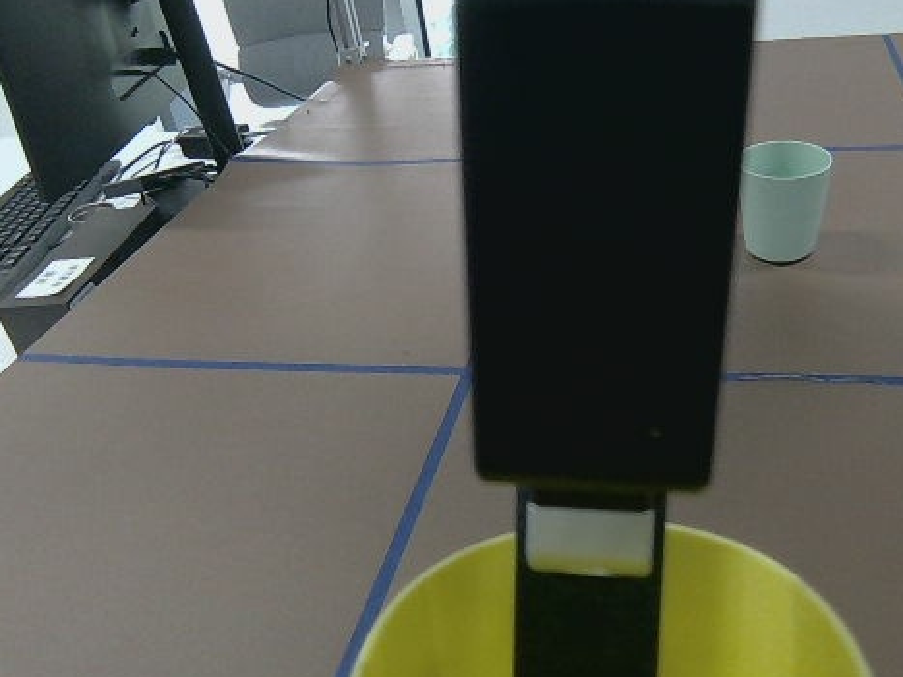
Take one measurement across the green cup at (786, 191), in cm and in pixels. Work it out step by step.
Actual size ≈ 10.4 cm
Endpoints: (786, 142), (786, 264)
Apparent size = 264 − 142 = 122 px
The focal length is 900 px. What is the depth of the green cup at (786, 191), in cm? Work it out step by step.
Depth = focal length × actual size / apparent size = 900 × 10.4 / 122 = 76.7 cm
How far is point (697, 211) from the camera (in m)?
0.088
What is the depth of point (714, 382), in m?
0.095
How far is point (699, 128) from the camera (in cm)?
8.5
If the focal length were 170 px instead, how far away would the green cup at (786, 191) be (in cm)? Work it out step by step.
Depth = focal length × actual size / apparent size = 170 × 10.4 / 122 = 14.5 cm
